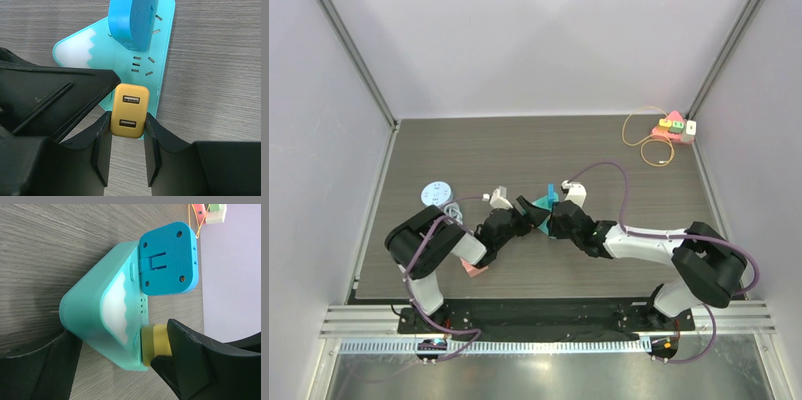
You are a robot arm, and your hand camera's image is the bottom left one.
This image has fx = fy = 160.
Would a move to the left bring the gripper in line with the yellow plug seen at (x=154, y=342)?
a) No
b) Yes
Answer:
a)
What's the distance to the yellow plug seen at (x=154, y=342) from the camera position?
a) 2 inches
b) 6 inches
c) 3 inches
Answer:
b)
